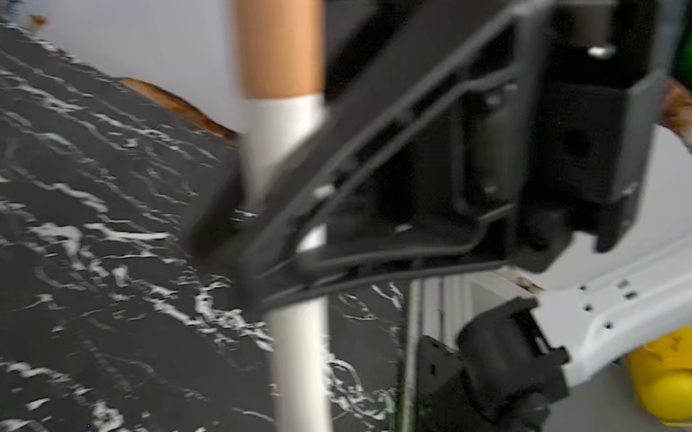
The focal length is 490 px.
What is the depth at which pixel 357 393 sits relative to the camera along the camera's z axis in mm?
458

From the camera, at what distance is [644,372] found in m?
0.660

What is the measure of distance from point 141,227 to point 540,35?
43.8 cm

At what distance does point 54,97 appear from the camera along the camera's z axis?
1.792ft

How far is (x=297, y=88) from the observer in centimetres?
10.4

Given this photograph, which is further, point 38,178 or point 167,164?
point 167,164

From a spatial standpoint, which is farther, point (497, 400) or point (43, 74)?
point (43, 74)

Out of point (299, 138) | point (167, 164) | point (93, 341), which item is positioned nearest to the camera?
point (299, 138)

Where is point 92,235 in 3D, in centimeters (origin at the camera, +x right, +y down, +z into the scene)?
(-23.6, 1.8, 43.9)

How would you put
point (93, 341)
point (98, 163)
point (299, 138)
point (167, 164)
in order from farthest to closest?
point (167, 164)
point (98, 163)
point (93, 341)
point (299, 138)

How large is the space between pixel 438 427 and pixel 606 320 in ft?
0.564

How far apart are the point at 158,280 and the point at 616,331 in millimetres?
383

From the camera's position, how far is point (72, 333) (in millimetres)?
363

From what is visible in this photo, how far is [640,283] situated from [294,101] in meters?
0.369

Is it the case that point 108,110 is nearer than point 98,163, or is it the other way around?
point 98,163

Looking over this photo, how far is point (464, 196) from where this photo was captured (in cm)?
12.9

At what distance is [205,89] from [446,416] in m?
0.490

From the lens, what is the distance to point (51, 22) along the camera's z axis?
0.648m

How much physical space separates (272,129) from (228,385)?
0.341 metres

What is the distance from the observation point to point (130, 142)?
0.557 metres

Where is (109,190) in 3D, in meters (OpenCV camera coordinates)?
(-0.244, -0.024, 0.489)

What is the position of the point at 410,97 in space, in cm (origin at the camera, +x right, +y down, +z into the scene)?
(1.3, -2.3, 10.7)

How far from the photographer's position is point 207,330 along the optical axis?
42.7cm
